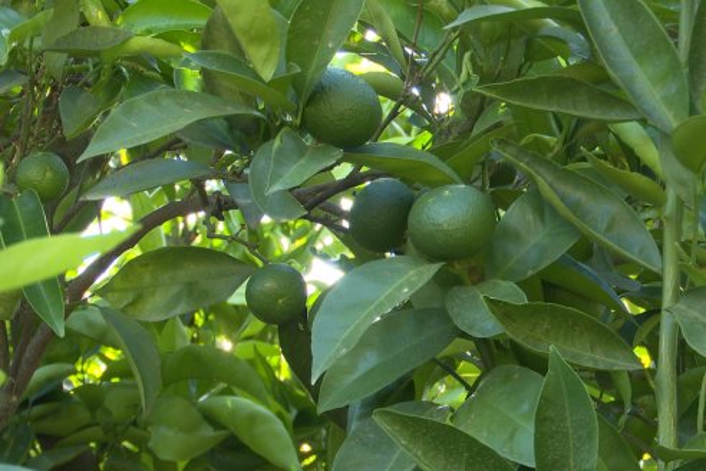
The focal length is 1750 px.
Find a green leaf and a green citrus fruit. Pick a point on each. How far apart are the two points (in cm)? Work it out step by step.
Green leaf: at (157, 118), depth ≈ 92.2 cm
Green citrus fruit: at (451, 221), depth ≈ 93.4 cm
Offset across the image ≈ 16.4 cm
Depth offset = 93.4 − 92.2 = 1.2 cm
Distance = √(offset across the image² + depth offset²) = √(16.4² + 1.2²) = 16.4 cm
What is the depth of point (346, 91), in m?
0.973
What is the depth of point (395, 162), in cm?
96.5
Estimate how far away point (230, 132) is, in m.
1.016
